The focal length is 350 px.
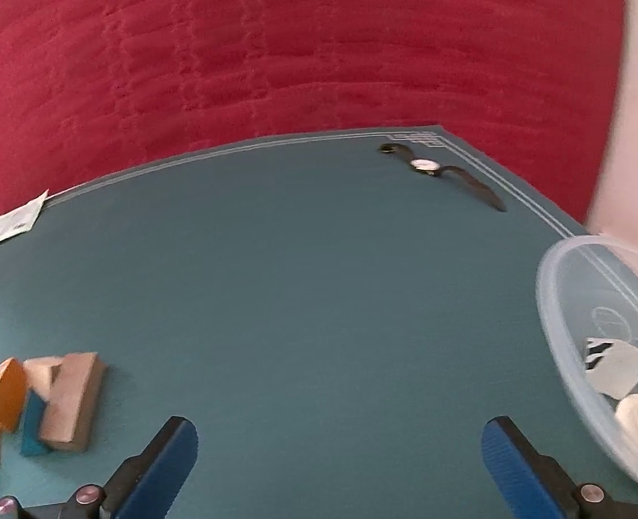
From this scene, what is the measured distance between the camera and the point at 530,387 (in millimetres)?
158

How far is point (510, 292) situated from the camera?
0.221 meters

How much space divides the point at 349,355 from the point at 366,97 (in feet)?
1.459

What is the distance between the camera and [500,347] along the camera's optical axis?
183 millimetres

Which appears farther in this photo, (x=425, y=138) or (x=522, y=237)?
(x=425, y=138)

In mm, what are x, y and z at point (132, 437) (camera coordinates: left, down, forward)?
(100, 87, 147)

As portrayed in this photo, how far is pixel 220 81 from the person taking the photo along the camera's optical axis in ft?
1.476

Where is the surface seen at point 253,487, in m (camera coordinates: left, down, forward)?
(0.030, 0.098, 0.128)

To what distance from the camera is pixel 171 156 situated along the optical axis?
18.60 inches

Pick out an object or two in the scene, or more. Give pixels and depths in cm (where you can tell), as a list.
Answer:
- wristwatch (426, 165): 38.1 cm
- paper slip (8, 222)
- red quilted cover (255, 43): 42.9 cm

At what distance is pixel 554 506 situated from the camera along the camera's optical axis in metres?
0.049

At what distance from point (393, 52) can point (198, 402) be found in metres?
0.527

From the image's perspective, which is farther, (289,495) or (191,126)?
(191,126)

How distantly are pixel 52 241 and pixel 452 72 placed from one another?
616 mm

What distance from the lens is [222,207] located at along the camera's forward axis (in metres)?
0.330

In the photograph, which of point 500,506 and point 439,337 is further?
point 439,337

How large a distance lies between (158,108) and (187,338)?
398mm

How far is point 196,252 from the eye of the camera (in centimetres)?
27.4
